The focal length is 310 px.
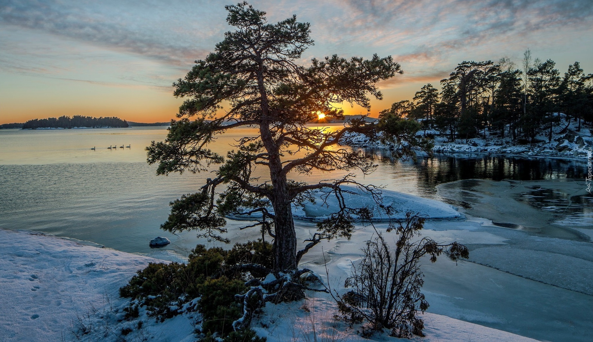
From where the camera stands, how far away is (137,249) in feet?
48.8

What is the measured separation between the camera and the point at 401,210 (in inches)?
763

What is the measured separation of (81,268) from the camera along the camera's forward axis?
420 inches

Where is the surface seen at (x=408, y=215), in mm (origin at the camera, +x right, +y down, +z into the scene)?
(2407, 947, 6598)

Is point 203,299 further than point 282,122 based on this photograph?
No

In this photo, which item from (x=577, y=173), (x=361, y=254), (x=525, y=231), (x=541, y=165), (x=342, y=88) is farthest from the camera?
(x=541, y=165)

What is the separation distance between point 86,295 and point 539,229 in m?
20.2

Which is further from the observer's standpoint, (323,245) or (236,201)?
(323,245)

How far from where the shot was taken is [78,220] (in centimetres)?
1988

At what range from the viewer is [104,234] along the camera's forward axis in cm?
1700

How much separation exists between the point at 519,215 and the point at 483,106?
199 feet

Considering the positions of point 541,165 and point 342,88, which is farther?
point 541,165

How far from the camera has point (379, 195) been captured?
20.7m

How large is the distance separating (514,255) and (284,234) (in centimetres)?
1047

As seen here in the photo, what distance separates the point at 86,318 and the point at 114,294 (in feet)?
4.81

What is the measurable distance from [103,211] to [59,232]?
466 centimetres

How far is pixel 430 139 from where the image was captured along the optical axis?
7.11m

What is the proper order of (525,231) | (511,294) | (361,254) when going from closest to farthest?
(511,294) < (361,254) < (525,231)

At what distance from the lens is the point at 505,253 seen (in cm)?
1322

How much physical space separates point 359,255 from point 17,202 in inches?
1050

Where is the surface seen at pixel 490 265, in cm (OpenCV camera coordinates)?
(767, 371, 1216)

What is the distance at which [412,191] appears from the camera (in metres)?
28.0

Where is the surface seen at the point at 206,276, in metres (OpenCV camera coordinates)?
(-2.42, 2.82, 8.25)
